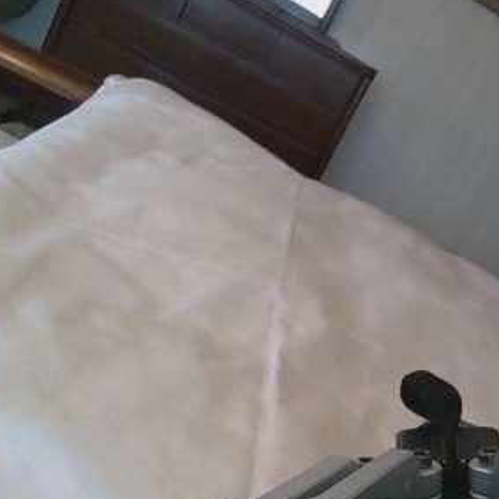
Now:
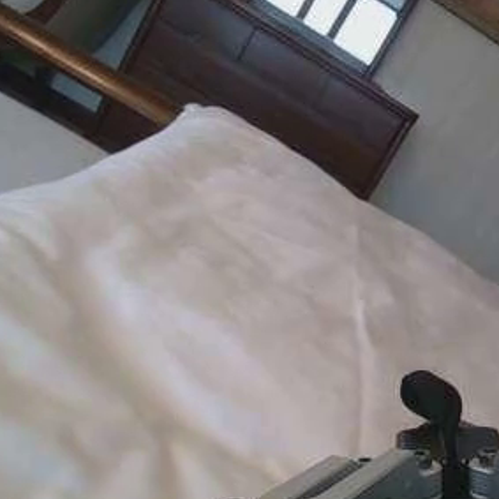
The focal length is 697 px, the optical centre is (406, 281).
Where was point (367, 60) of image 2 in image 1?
[320, 14]
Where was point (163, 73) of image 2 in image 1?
[96, 36]
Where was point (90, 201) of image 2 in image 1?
out of view
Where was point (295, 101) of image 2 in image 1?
[244, 61]
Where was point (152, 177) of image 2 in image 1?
[17, 189]
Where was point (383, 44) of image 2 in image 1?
out of view
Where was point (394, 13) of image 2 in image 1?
out of view
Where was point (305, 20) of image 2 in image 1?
out of view
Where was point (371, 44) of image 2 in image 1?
out of view
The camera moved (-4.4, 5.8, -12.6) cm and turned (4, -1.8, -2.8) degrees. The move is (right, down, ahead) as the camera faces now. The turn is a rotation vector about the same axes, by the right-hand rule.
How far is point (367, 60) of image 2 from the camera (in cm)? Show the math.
Match in image 1: (320, 14)
Lens distortion: small
Without the rotation = (320, 14) rotated by (-4, 1.8, 2.8) degrees = (356, 66)
Parallax in x = 356 - 367 = -11 px
Pixels from centre = 356 - 406 = -50 px
Depth = (focal length * move right - pixels from centre * move ahead) / parallax = (697 * (-4.4) - (-50) * (-12.6)) / (-11) = (-3066.8 - 630) / (-11) = -3696.8 / (-11) = 336.1 cm
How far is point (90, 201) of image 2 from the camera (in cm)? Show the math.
Match in image 1: out of view, so can't triangulate
Estimated depth ~ 54.8 cm
